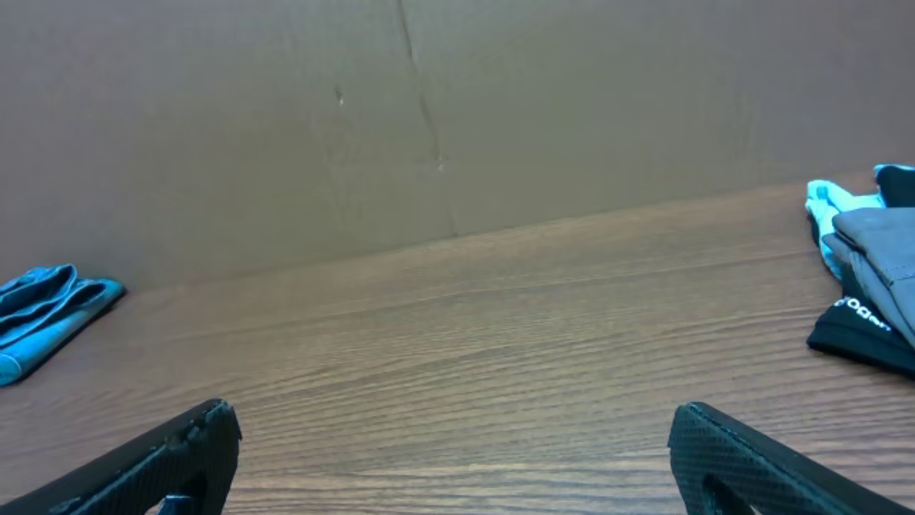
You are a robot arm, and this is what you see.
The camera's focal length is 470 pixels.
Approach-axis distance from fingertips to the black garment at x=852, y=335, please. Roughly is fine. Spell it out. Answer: One hundred eighty-one millimetres
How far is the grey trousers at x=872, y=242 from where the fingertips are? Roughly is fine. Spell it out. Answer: Three hundred eighty-one millimetres
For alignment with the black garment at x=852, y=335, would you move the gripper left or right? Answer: Right
